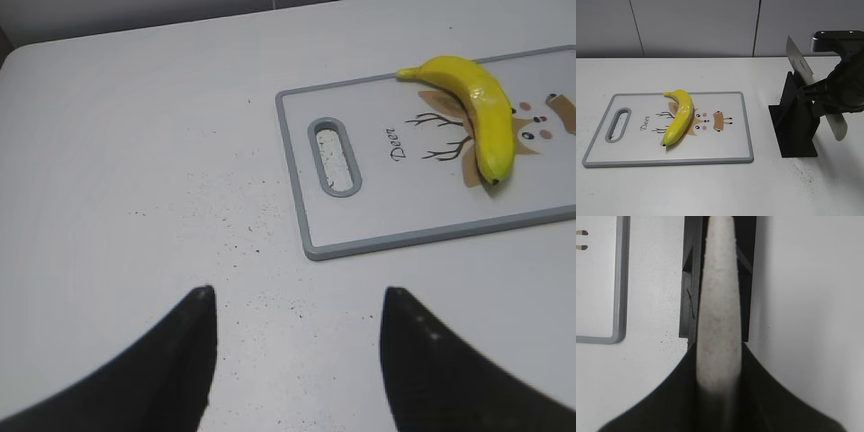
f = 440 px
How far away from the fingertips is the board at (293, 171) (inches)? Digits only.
12.8

